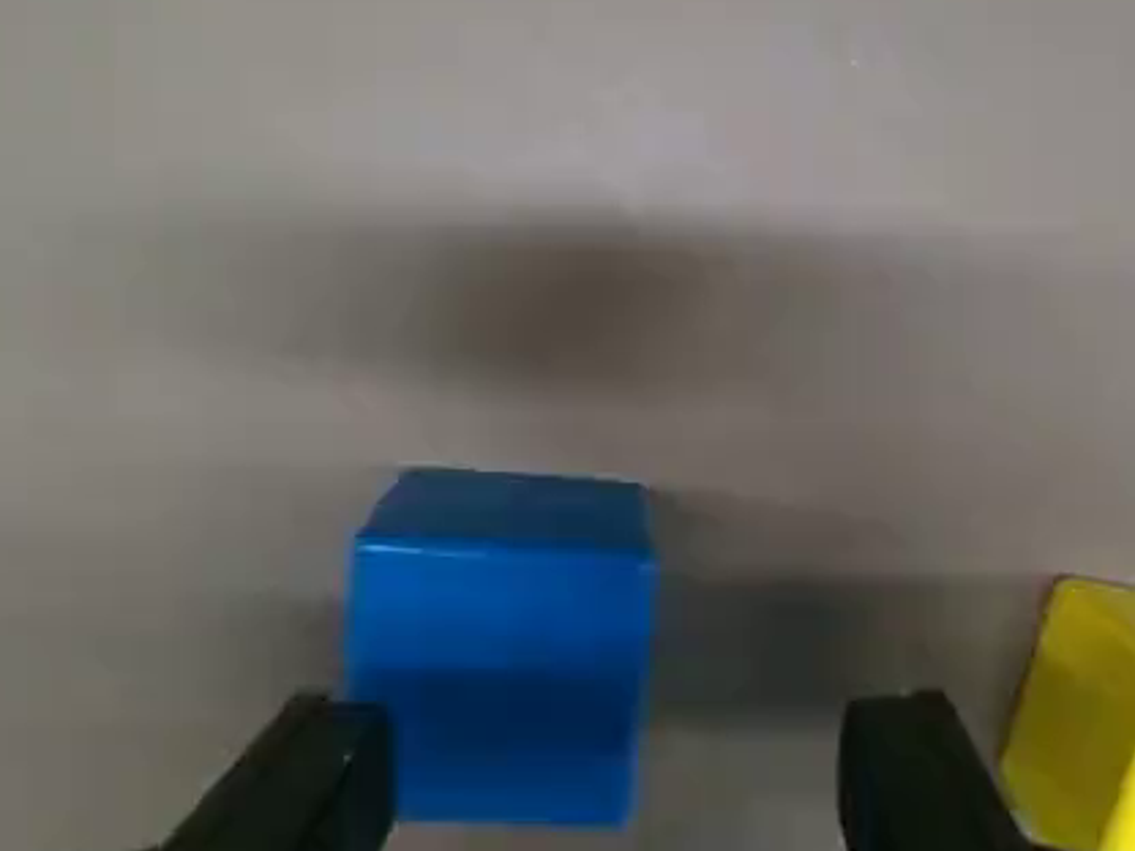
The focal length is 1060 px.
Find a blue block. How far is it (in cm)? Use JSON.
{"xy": [503, 590], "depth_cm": 17.0}
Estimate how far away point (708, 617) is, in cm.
22.1
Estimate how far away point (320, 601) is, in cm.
21.5
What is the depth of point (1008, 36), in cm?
20.5
